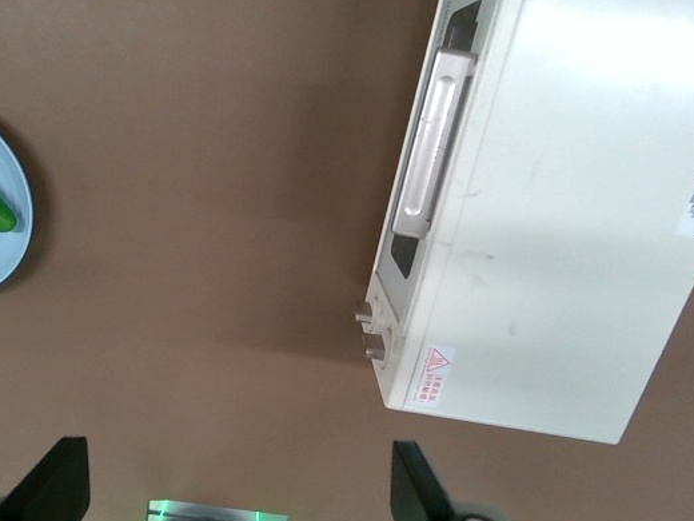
**What's the lateral misalignment of the silver bar handle @ (435, 142) relative to the jaws? Answer in a sentence.**
Lining my fingers up with the silver bar handle @ (435, 142) takes a sideways move of 11.6 centimeters right.

**How far does the hand have to reach forward to get level with the silver bar handle @ (435, 142)? Answer in a sentence.**
Projected onto the approach axis, the distance from the fingertips to the silver bar handle @ (435, 142) comes to 22.3 centimeters.

**In the image seen by the wrist camera, must the arm shift upward or downward to aim at the silver bar handle @ (435, 142)? Answer in a sentence.**
For pointing at the silver bar handle @ (435, 142), the required shift in the wrist image is up.

